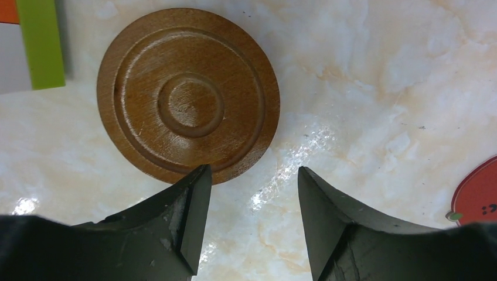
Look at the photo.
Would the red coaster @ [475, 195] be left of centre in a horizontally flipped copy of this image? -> Yes
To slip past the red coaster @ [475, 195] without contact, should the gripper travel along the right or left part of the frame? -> Left
